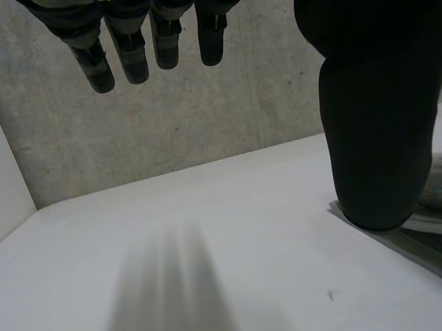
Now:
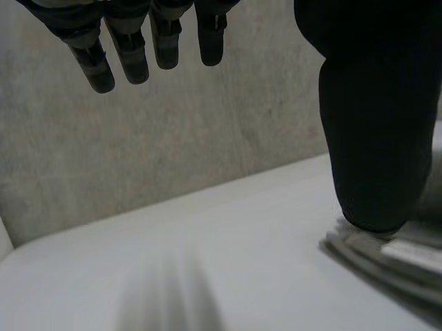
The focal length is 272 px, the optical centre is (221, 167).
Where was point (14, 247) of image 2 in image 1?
[37, 209]
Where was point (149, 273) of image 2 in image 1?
[170, 231]
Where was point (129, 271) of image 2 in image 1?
[150, 229]
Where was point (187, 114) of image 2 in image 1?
[205, 82]
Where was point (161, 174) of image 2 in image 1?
[177, 143]
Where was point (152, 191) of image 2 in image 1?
[168, 159]
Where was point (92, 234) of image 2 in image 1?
[111, 197]
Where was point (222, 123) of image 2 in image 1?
[240, 92]
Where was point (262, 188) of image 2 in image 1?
[279, 158]
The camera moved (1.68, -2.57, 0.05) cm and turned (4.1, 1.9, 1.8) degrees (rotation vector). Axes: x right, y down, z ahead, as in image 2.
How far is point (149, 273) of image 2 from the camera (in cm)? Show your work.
Same point in image 1: (170, 231)
Lens distortion: small
With the camera's turn undone = (170, 231) rotated by (-4.1, -1.9, -1.8) degrees = (162, 254)
Disparity in y = 254 - 273 = -19 px
Pixels from centre = 254 - 167 = 87 px
Depth = (focal length × move down - pixels from centre × move ahead) / disparity = (272 × (-2.57) - 87 × 0.05) / (-19) = (-699.04 - 4.35) / (-19) = -703.39 / (-19) = 37.0 cm
